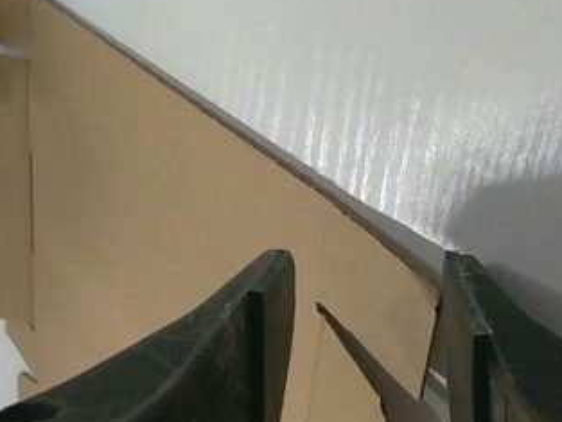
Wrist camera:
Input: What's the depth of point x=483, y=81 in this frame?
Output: ~137 millimetres.
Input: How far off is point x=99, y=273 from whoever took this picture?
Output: ~308 millimetres.
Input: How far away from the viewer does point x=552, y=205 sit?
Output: ~130 millimetres.
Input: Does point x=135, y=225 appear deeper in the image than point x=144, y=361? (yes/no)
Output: Yes.
